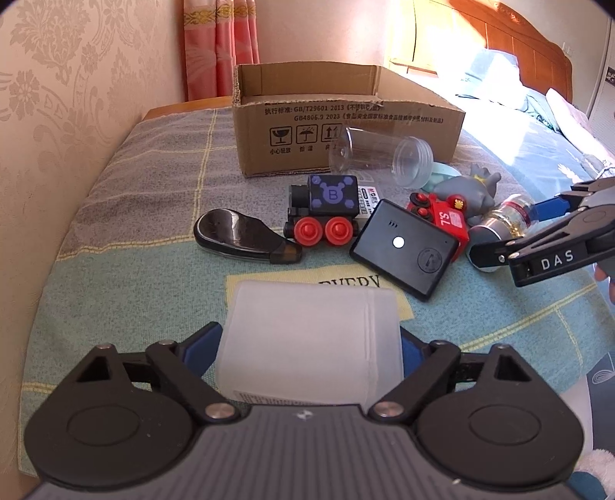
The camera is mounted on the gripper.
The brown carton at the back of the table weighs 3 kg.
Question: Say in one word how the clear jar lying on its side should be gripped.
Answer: Gently

Question: Which is nearer to us in this shot, pixel (126, 177) or the point at pixel (238, 239)?
Answer: The point at pixel (238, 239).

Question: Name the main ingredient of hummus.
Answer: Chickpeas

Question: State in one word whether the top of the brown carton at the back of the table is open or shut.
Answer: Open

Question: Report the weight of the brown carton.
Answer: 3 kg

Question: More than 80 millimeters between the camera and the white translucent plastic box at pixel (311, 339)? Write 1 for yes and 0 for no.
Answer: 1

Question: Depth reading at the open cardboard box at pixel (346, 112)?
Answer: Approximately 236 millimeters.

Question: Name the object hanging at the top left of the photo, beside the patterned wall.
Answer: It is a red patterned curtain.

